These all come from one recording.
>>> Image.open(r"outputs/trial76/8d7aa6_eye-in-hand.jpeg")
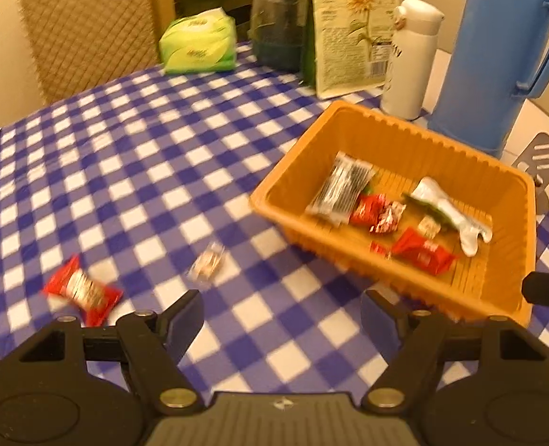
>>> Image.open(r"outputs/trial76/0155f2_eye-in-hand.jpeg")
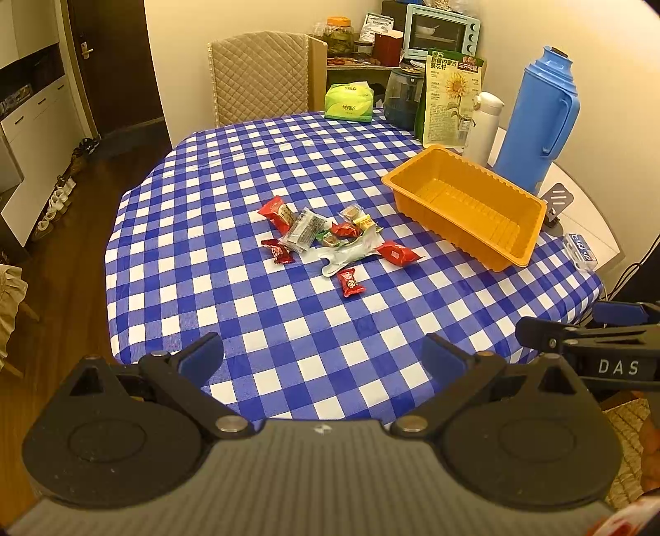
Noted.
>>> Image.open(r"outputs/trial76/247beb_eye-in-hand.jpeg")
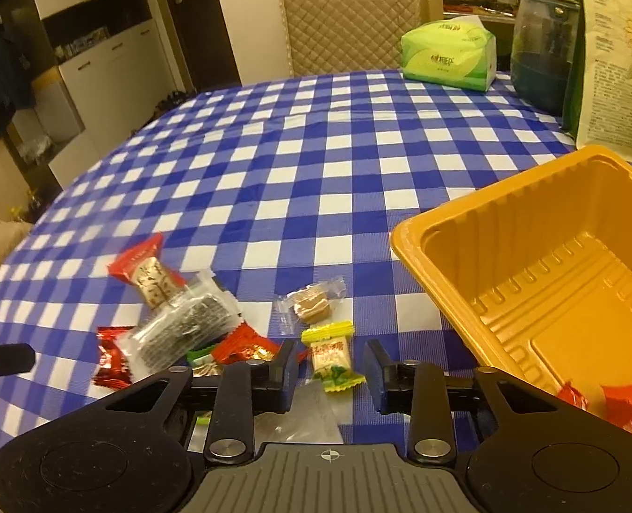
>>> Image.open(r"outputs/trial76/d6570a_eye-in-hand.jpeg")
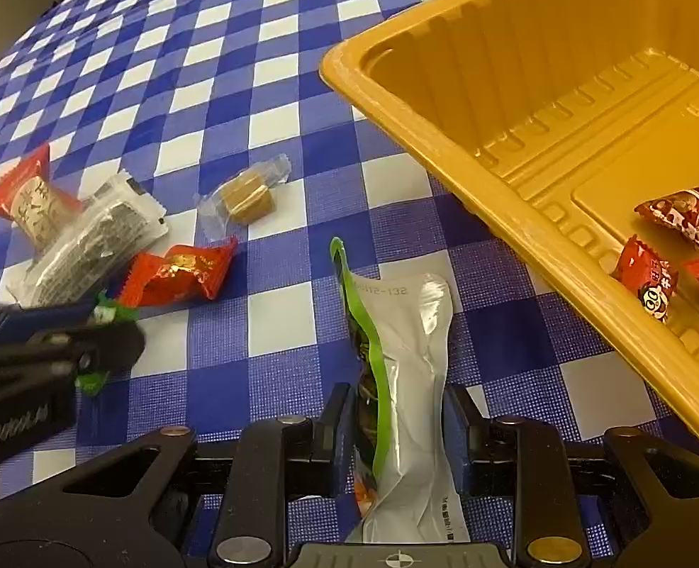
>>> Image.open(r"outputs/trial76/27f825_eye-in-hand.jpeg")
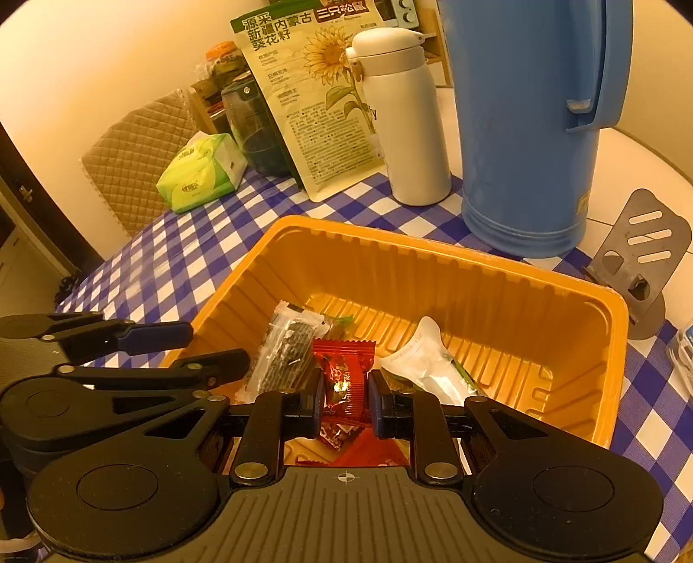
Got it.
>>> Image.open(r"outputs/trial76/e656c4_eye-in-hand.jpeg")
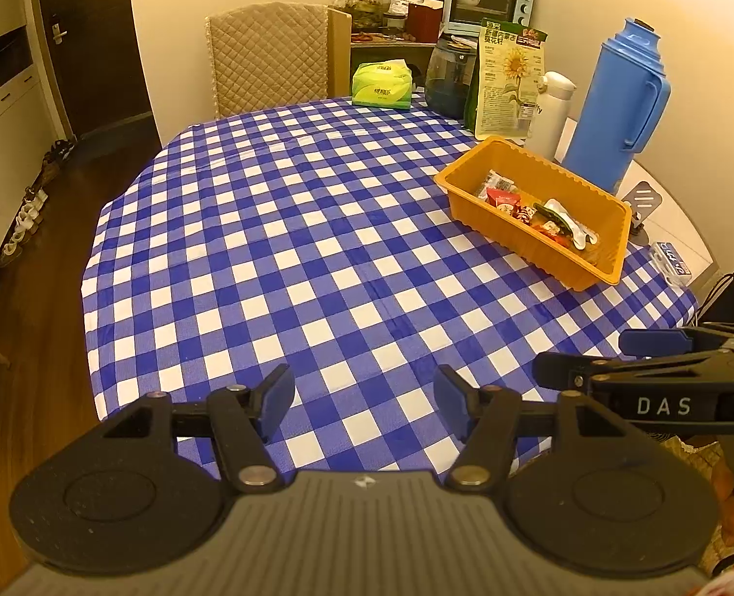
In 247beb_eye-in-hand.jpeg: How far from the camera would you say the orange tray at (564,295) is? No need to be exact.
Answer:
20 centimeters, roughly.
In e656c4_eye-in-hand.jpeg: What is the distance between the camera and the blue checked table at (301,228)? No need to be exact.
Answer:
48 centimeters.
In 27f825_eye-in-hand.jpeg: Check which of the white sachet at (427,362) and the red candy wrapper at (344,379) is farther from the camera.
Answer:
My answer is the white sachet.
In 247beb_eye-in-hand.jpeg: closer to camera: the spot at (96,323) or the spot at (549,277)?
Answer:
The spot at (549,277), it seems.
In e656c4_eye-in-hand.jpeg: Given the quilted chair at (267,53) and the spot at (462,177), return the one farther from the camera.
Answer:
It would be the quilted chair at (267,53).
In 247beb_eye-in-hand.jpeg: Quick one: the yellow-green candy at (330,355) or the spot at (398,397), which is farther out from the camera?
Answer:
The yellow-green candy at (330,355), it's more distant.
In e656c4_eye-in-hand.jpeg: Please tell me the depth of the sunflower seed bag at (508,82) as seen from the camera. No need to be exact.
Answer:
63 centimeters, roughly.
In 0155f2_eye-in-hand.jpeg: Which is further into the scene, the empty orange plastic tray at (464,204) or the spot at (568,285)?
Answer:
The empty orange plastic tray at (464,204), it's more distant.
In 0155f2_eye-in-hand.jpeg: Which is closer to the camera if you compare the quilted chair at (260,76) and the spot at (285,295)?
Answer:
That would be the spot at (285,295).
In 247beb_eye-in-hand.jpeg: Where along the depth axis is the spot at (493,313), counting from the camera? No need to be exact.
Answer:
20 centimeters from the camera.
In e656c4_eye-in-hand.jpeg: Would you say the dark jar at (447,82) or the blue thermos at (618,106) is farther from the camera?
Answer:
The dark jar is more distant.
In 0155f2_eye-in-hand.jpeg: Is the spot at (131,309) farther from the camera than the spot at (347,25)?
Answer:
no
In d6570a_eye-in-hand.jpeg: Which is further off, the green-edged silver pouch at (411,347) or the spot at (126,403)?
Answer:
the spot at (126,403)
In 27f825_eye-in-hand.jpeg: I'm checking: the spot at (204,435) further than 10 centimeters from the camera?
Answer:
no
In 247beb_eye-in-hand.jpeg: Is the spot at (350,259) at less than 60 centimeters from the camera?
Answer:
yes
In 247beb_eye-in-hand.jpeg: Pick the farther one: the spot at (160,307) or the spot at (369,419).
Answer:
The spot at (160,307) is more distant.
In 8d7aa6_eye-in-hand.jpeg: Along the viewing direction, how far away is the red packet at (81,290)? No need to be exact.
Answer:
29 centimeters or so.
